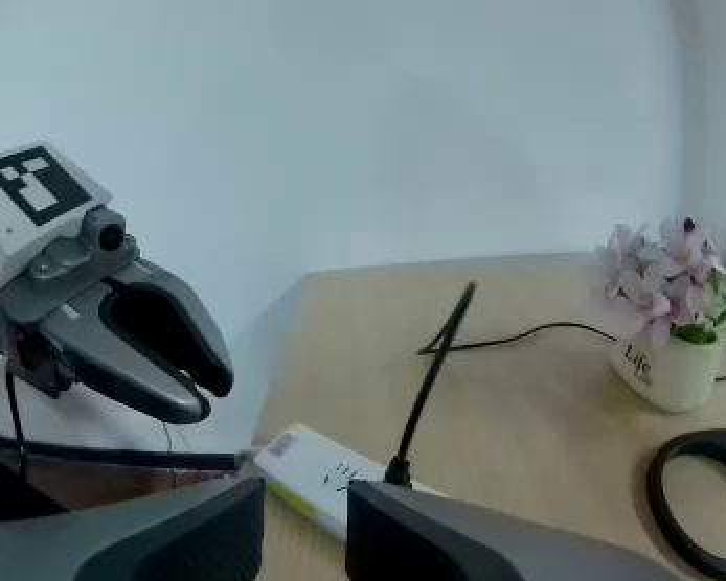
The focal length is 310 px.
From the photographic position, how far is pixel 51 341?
11.2 centimetres

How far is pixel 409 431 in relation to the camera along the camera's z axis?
282 millimetres

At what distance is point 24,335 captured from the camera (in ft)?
0.363

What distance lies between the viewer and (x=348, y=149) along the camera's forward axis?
2.042ft

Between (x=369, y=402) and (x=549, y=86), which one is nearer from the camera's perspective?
(x=369, y=402)

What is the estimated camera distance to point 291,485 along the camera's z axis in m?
0.201

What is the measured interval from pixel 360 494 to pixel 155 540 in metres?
0.055

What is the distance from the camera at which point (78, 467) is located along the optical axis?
0.946 metres

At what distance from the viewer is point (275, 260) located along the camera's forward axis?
69.1cm

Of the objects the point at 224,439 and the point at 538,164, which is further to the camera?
the point at 224,439

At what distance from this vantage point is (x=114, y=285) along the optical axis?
16.0cm

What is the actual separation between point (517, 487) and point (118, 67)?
0.919 m

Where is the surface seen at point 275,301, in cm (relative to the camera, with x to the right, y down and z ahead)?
(-20.8, 2.5, 73.0)

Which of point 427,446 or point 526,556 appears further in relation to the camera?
point 427,446

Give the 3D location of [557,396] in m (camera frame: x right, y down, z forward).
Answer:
(0.211, 0.106, 0.309)

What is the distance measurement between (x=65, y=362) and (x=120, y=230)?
89mm

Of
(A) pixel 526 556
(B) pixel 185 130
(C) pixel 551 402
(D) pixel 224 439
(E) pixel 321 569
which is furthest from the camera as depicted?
(D) pixel 224 439

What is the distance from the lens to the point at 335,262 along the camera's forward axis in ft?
2.332

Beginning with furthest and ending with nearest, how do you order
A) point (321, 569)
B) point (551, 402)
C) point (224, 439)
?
point (224, 439), point (551, 402), point (321, 569)

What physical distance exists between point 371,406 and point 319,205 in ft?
1.523

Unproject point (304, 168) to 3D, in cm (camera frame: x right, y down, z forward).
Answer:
(-11.3, -25.2, 62.5)

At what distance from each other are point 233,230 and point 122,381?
580 mm

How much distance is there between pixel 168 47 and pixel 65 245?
61.4 cm
